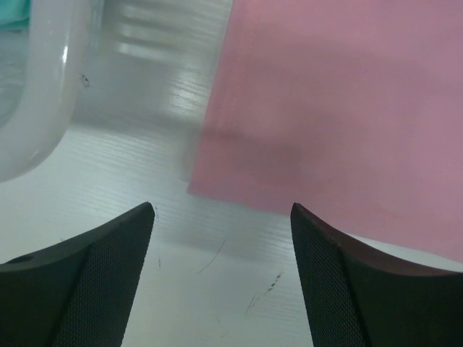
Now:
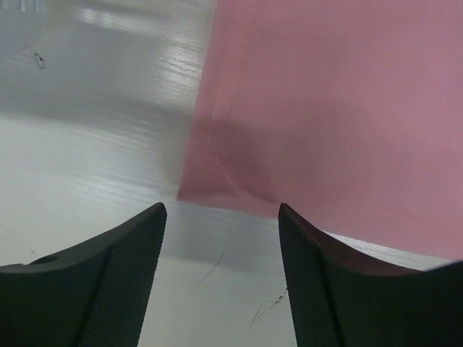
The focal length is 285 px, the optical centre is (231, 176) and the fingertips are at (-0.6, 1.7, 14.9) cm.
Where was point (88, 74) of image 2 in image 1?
[121, 91]
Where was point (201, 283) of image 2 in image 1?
[204, 270]
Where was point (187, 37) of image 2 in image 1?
[199, 65]
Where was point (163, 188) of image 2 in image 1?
[176, 184]
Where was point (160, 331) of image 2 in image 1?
[165, 315]
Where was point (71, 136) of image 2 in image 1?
[104, 141]
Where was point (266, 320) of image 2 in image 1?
[260, 307]
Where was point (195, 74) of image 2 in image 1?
[205, 93]
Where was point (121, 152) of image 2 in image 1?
[143, 154]
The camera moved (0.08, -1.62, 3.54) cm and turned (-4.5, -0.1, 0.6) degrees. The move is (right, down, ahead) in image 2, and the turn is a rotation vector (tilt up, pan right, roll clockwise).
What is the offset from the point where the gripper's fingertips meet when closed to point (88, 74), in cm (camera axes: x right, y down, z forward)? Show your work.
Same point in image 1: (121, 91)
Lens distortion: small
Without the rotation = (121, 91) rotated by (4.5, 0.1, -0.6) degrees = (118, 67)
Disparity in x = 118 − 88 = 30 px
Pixels from centre = 118 − 231 = -113 px
Depth = (focal length × move right − pixels from centre × move ahead) / disparity = (285 × 0.08 − (-113) × 3.54) / 30 = (22.8 − (-400.02)) / 30 = 422.82 / 30 = 14.1 cm
Right of the camera = (x − centre x) × depth / focal length = (88 − 231) × 14.1 / 285 = -7.1 cm
Down from the camera = (y − centre y) × depth / focal length = (74 − 176) × 14.1 / 285 = -5.0 cm
Offset = (right, down, depth) − fingertips = (-7.1, -5.0, 14.1) − (-0.6, 1.7, 14.9) = (-6.5, -6.7, -0.8) cm
Between the fingers? no
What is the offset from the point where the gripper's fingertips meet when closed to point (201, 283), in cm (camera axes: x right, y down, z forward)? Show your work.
Same point in image 1: (204, 270)
Lens distortion: small
Without the rotation = (204, 270) rotated by (4.5, 0.1, -0.6) degrees = (206, 246)
Disparity in y = 246 − 283 = -37 px
Pixels from centre = 246 − 176 = 70 px
Depth = (focal length × move down − pixels from centre × move ahead) / disparity = (285 × (-1.62) − 70 × 3.54) / (-37) = (-461.7 − 247.8) / (-37) = -709.5 / (-37) = 19.2 cm
Right of the camera = (x − centre x) × depth / focal length = (201 − 231) × 19.2 / 285 = -2.0 cm
Down from the camera = (y − centre y) × depth / focal length = (283 − 176) × 19.2 / 285 = 7.2 cm
Offset = (right, down, depth) − fingertips = (-2.0, 7.2, 19.2) − (-0.6, 1.7, 14.9) = (-1.4, 5.5, 4.3) cm
Between the fingers? no
